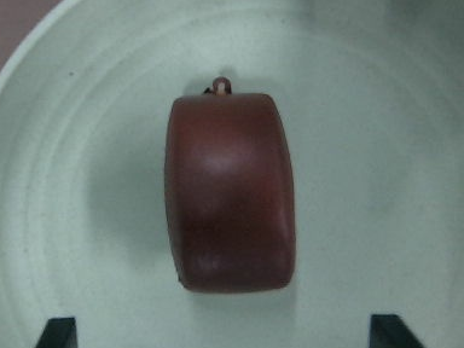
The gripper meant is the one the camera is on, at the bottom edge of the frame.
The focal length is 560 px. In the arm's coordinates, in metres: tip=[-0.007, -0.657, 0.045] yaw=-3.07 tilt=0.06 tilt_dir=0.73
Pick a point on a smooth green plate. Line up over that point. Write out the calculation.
Smooth green plate: at (417, 97)
Going straight down, the gripper lands at: (217, 281)
Offset right in the image ≈ 0.066 m
Offset up in the image ≈ 0.066 m
Image right, in the arm's axes = (cos(yaw), sin(yaw)) = (cos(-3.07), sin(-3.07)) = (-0.997, -0.072)
Image up, in the arm's axes = (-sin(yaw), cos(yaw)) = (0.072, -0.997)
Move = offset right × image right + offset up × image up = 0.066 × (-0.997, -0.072) + 0.066 × (0.072, -0.997) = (-0.061, -0.071) m
Target = tip + move = (-0.007, -0.657) + (-0.061, -0.071) = (-0.068, -0.728) m
Length of the move = √((-0.061)² + (-0.071)²) = 0.094 m
Already lined up (within 0.02 m)? 0.094 ≥ 0.02, so no
